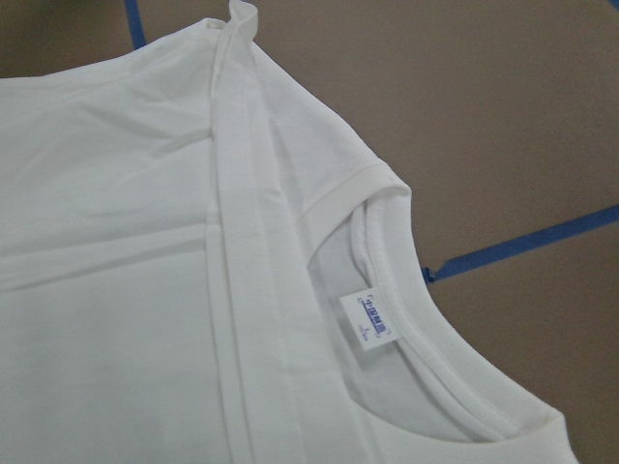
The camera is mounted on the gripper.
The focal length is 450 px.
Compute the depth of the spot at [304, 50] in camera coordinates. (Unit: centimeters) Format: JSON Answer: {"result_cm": 35.1}
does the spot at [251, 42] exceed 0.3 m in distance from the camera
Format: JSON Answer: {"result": true}
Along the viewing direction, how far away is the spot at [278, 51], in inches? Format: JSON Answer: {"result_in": 13.8}
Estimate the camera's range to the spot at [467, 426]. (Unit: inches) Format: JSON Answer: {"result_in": 8.4}
